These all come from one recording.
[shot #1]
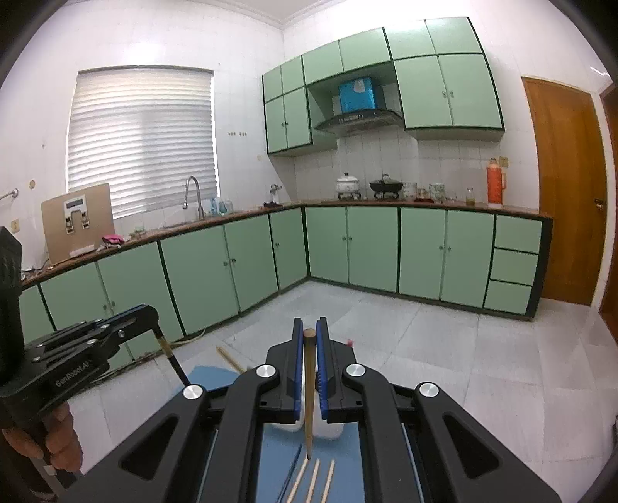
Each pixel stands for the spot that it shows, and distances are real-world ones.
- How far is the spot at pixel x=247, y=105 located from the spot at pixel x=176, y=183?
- ~4.0 ft
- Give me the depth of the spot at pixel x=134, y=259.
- ~3.7 ft
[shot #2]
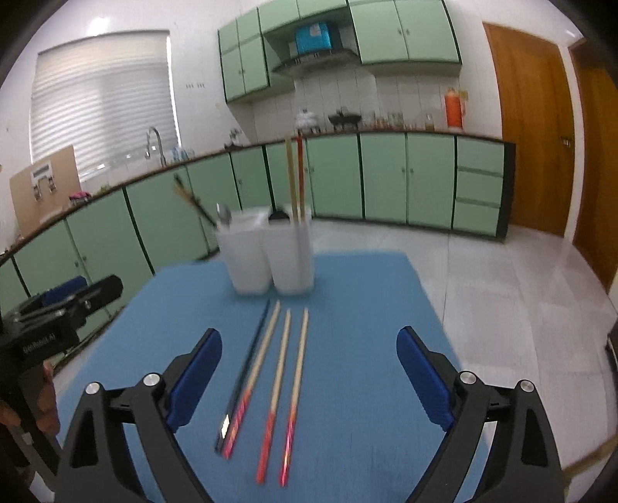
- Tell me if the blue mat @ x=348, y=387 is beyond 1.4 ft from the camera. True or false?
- false
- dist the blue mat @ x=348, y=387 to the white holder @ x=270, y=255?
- ~0.7 ft
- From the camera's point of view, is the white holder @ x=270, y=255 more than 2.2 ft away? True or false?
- false
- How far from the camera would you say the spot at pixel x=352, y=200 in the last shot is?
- ~6.2 ft
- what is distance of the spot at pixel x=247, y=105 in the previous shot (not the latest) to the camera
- ~7.0 ft
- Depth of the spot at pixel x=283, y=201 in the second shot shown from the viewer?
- ~7.5 ft
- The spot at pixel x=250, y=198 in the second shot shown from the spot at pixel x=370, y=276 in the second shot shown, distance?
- ~6.2 ft
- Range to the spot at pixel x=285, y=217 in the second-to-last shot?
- ~6.9 ft
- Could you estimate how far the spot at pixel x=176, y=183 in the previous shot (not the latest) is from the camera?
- ~5.7 ft
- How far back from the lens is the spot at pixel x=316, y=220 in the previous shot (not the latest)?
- ~7.2 ft
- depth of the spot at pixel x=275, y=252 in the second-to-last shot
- ~6.7 ft
